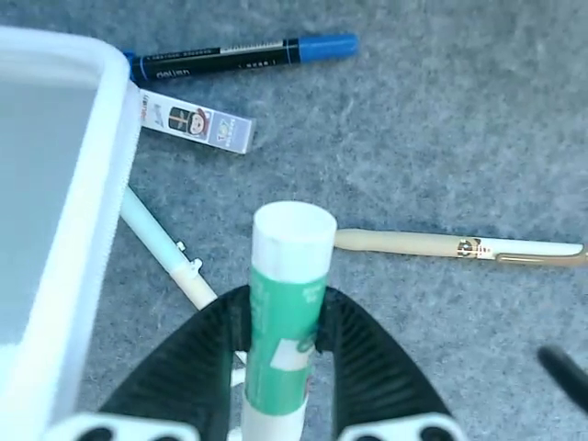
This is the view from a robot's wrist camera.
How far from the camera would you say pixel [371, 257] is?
About 0.220 m

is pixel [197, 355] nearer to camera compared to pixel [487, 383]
Yes

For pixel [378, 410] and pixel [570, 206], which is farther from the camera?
Pixel [570, 206]

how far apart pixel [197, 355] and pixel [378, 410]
About 0.042 m

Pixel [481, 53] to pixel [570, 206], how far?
About 0.087 m

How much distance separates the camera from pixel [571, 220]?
About 0.208 m

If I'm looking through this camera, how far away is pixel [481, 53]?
About 0.187 m

